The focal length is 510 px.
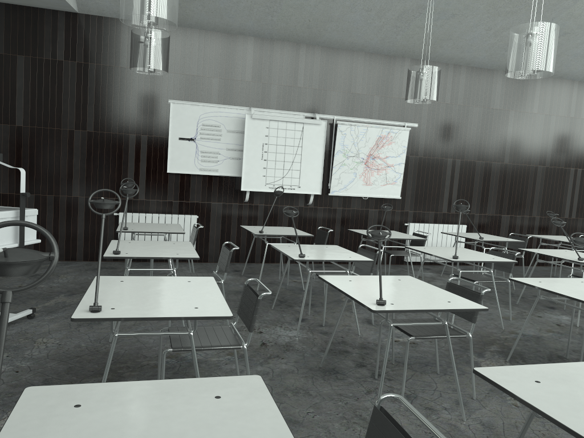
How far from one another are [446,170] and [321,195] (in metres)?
2.17

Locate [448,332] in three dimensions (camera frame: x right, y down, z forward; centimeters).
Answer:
(89, 64, 287)

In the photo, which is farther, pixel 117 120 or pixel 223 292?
pixel 117 120

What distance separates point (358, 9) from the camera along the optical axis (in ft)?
21.8

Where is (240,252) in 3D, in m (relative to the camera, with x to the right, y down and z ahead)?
(-0.75, 0.49, 7.44)

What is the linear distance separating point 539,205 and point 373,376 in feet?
21.8

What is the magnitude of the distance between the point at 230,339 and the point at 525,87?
7668 millimetres

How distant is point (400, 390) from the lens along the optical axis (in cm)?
324

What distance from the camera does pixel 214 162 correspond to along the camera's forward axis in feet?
23.5

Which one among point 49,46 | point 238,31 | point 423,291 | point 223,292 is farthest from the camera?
point 238,31

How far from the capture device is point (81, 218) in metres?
6.79

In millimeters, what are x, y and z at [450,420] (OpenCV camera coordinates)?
(901, 1144, 2869)

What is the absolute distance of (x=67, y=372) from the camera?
320 centimetres

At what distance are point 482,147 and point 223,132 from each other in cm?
428

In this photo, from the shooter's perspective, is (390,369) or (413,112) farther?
(413,112)

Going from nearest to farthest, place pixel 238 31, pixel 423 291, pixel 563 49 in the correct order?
pixel 423 291
pixel 238 31
pixel 563 49

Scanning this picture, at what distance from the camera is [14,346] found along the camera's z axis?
3585 millimetres

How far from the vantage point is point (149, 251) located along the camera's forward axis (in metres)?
4.01

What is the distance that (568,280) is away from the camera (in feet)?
12.5

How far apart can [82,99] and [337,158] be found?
3610 mm

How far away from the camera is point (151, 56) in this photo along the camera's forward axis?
15.6 feet

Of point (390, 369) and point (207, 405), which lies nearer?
point (207, 405)

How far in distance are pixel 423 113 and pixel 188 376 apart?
20.0ft
